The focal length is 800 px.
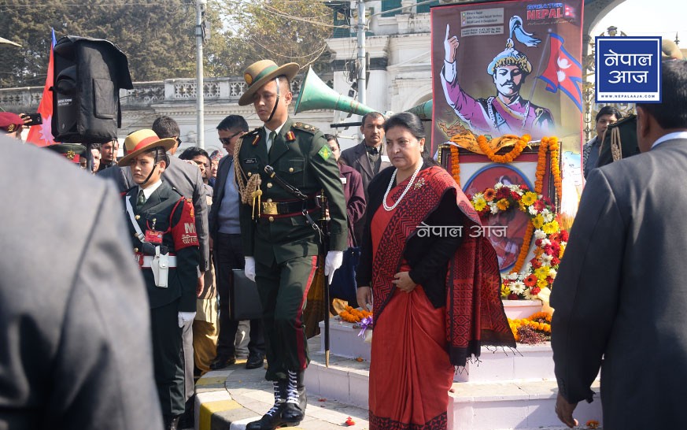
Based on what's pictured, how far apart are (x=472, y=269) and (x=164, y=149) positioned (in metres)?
2.47

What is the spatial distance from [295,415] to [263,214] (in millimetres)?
1374

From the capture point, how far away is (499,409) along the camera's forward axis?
5445mm

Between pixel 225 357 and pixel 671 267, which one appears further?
pixel 225 357

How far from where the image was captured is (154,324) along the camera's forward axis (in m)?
5.63

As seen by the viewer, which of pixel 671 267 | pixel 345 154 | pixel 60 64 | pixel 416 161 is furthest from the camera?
pixel 345 154

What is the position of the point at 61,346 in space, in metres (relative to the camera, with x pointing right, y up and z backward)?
(-0.44, -0.20, -1.24)

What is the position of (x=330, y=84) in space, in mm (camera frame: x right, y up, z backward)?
(-485, 5021, -30922)

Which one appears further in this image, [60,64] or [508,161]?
[508,161]

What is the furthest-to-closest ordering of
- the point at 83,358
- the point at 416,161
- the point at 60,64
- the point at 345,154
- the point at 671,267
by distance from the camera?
the point at 345,154 > the point at 60,64 > the point at 416,161 > the point at 671,267 > the point at 83,358

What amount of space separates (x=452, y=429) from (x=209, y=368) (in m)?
2.81

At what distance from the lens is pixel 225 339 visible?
748 cm

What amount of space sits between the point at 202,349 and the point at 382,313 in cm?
293

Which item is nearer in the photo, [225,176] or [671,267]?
[671,267]

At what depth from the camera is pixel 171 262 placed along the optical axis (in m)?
5.62

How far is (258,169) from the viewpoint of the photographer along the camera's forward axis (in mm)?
5621

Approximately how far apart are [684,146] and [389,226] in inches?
89.8

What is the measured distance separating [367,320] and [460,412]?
1.29 m

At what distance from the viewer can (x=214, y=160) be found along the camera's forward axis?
10.8m

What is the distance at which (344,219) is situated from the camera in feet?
18.0

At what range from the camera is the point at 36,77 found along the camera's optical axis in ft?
132

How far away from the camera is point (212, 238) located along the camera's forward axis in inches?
300

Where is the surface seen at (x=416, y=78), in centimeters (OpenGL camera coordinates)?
(248, 462, -2712)
